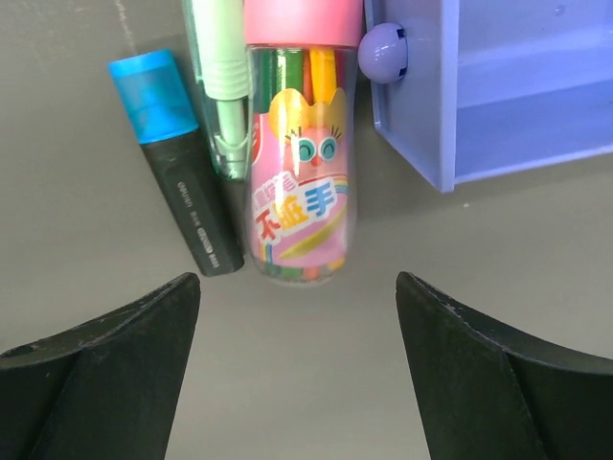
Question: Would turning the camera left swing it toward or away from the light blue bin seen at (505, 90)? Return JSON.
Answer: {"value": "away from"}

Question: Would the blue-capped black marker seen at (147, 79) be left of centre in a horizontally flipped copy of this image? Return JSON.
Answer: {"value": "no"}

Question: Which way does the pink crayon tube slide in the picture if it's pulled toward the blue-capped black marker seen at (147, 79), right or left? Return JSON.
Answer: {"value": "left"}

